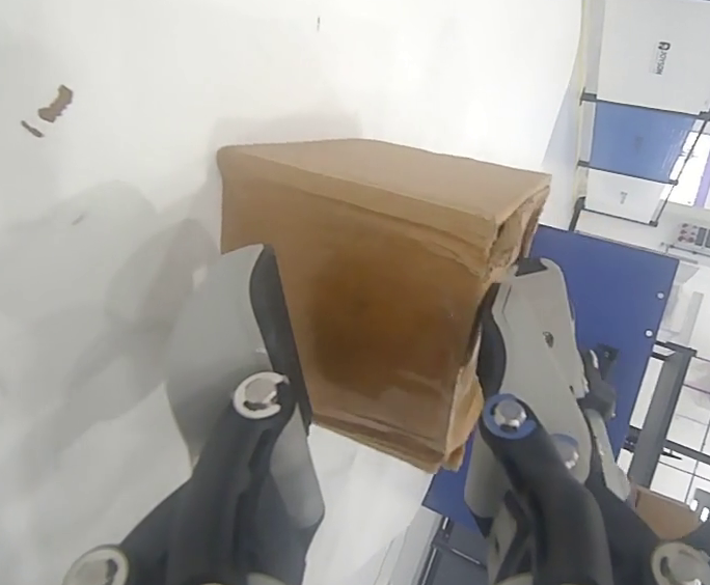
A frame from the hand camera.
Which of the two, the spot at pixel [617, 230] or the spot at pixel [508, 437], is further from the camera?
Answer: spot at pixel [617, 230]
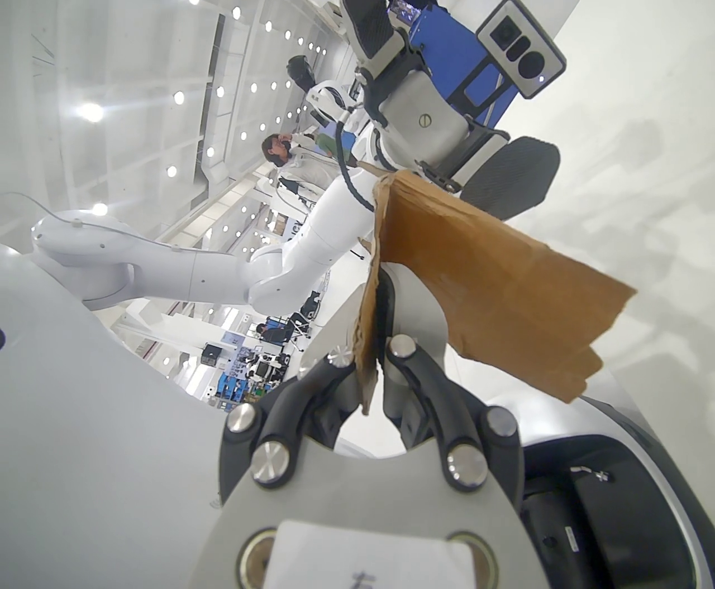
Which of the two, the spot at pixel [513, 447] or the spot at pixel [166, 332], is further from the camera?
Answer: spot at pixel [166, 332]
